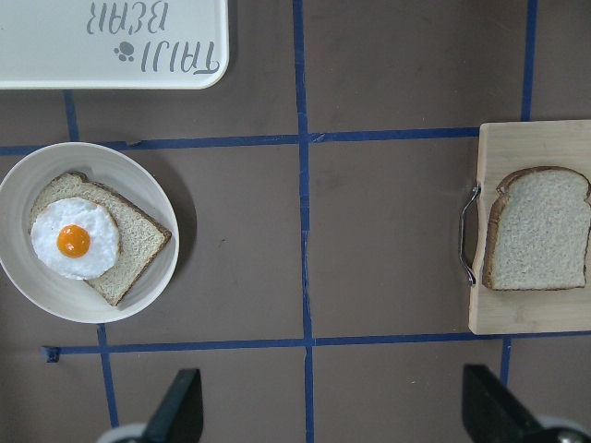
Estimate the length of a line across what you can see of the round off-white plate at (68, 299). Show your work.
Physical size ~ 19.7 cm
Edge pixels: (89, 144), (89, 322)
Apparent size = 322 - 144 = 178 px
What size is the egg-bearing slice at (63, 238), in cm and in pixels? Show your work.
Physical size ~ 9.4 cm
Edge pixels: (31, 238), (118, 238)
Apparent size = 118 - 31 = 87 px
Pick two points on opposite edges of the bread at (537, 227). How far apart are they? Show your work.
Physical size ~ 13.4 cm
Edge pixels: (532, 289), (544, 166)
Apparent size = sqrt((544 - 532)**2 + (289 - 166)**2) = 124 px
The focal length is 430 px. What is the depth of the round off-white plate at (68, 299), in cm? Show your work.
Depth = focal length * physical size / apparent size = 430 * 19.7 / 178 = 47.6 cm
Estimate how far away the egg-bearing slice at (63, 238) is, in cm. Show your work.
Depth = focal length * physical size / apparent size = 430 * 9.4 / 87 = 46.5 cm
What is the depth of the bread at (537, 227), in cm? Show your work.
Depth = focal length * physical size / apparent size = 430 * 13.4 / 124 = 46.5 cm
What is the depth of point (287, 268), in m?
0.49
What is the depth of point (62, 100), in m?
0.45
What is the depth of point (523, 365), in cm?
51.8
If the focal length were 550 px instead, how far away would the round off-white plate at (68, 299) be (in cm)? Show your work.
Depth = focal length * physical size / apparent size = 550 * 19.7 / 178 = 60.9 cm
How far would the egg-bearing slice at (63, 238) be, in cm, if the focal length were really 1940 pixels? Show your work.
Depth = focal length * physical size / apparent size = 1940 * 9.4 / 87 = 209.6 cm
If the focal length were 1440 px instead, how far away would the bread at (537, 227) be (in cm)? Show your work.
Depth = focal length * physical size / apparent size = 1440 * 13.4 / 124 = 155.6 cm
